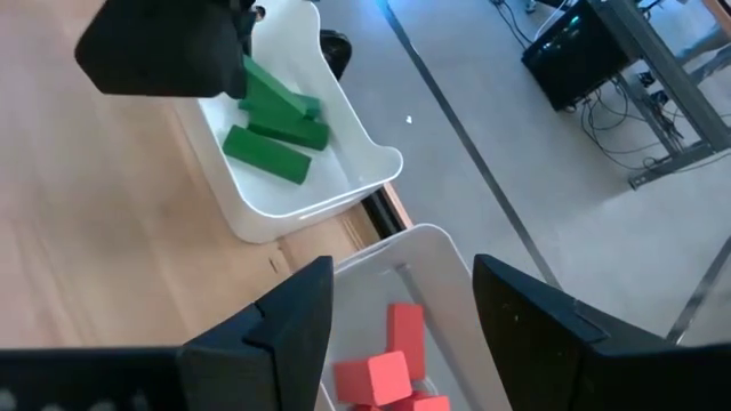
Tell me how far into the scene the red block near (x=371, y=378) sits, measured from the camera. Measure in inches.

The depth is 9.5 inches.

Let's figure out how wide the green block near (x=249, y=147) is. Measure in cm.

Looks like 2.7 centimeters.

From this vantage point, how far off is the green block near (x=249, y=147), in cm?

About 32.4 centimeters.

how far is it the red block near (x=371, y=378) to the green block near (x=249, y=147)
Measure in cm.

About 21.2 centimeters.

